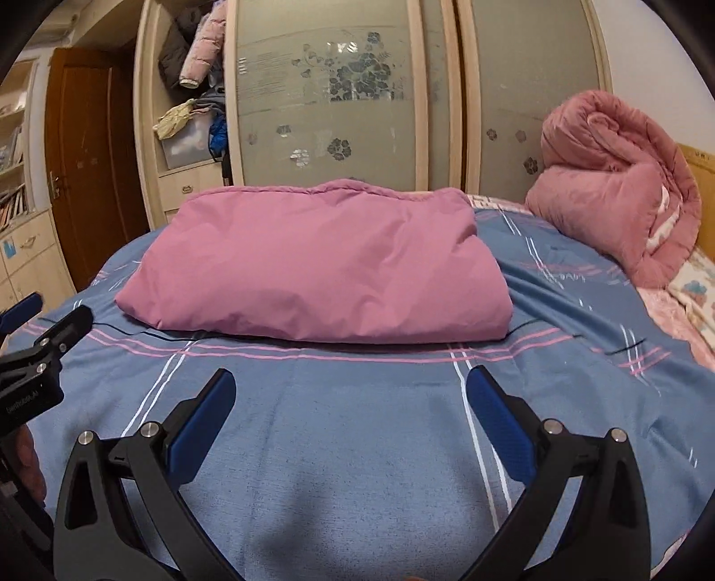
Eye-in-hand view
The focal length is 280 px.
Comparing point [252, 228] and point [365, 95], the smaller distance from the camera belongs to point [252, 228].
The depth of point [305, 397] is 231 millimetres.
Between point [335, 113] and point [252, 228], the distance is 830 millimetres.
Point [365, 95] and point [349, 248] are 906 millimetres apart.
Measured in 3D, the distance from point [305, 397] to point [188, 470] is 173 millimetres.
